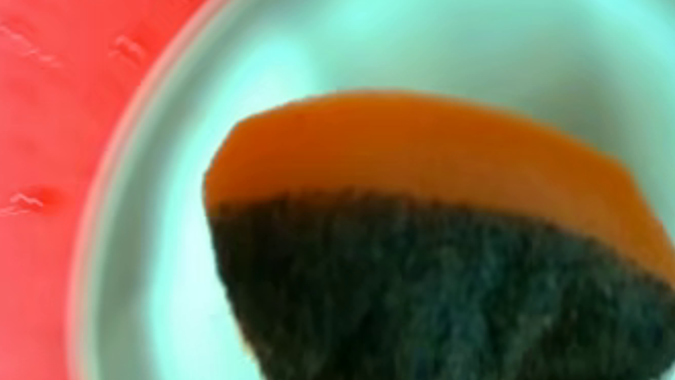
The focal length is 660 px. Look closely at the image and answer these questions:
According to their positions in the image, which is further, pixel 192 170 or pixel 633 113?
pixel 633 113

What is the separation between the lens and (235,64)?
0.443ft

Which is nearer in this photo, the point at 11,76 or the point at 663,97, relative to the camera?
the point at 11,76

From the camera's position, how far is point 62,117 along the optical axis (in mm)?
137

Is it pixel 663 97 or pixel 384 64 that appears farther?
pixel 663 97

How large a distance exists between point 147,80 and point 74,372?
0.066m

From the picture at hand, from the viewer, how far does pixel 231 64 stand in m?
0.135

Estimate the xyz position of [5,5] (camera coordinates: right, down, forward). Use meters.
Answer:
(-0.061, -0.034, 0.129)

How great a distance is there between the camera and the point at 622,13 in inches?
6.00

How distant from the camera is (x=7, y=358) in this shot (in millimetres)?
148

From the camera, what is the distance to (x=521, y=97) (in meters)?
0.154

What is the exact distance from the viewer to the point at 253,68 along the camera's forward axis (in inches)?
5.34

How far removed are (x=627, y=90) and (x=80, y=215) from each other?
13.0 cm

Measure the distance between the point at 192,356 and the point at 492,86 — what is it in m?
0.091

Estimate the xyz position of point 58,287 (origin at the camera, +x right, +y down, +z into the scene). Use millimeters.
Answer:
(-58, 20, 146)

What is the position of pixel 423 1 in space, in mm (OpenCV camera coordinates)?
(19, -40, 141)

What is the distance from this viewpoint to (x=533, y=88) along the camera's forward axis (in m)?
0.154

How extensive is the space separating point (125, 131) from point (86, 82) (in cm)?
1.2

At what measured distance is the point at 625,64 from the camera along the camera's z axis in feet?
0.516
